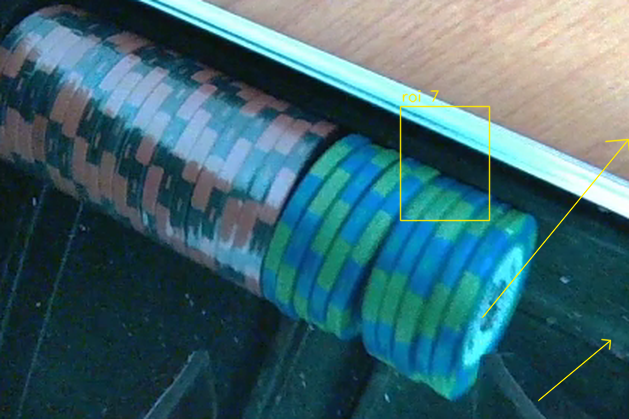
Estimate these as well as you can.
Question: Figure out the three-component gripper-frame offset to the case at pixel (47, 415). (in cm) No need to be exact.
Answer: left by 9 cm, then down by 6 cm, then forward by 5 cm

